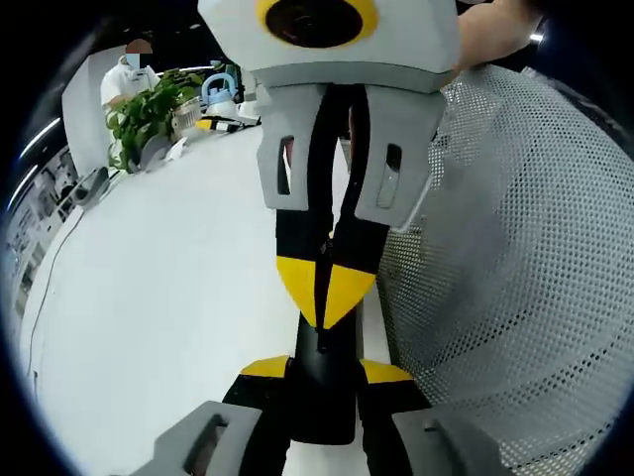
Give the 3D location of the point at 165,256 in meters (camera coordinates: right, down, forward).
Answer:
(-0.181, -0.001, 0.180)

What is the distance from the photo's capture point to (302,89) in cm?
6.7

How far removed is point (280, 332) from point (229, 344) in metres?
0.040

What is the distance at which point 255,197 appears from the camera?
0.801ft

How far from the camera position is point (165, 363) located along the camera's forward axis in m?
0.110

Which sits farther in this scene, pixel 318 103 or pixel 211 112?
pixel 211 112

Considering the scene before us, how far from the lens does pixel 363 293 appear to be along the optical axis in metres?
0.096

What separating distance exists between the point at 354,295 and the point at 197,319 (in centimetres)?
12.8

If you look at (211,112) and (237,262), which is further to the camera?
(211,112)

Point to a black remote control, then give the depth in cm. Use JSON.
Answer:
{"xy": [324, 382], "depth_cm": 9.7}

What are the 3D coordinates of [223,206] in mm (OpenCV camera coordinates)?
(-133, -63, 234)

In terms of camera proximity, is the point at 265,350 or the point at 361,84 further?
the point at 265,350

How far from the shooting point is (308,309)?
110 millimetres

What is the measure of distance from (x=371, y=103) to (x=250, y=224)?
179mm

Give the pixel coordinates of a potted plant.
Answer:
[147,109]

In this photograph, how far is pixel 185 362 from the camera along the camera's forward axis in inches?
4.49

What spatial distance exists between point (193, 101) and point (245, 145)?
0.308m

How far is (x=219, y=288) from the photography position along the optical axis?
15.9cm

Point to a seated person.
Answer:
(129, 74)

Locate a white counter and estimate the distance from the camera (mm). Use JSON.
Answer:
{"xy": [168, 268], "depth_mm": 170}

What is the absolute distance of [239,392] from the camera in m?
0.067
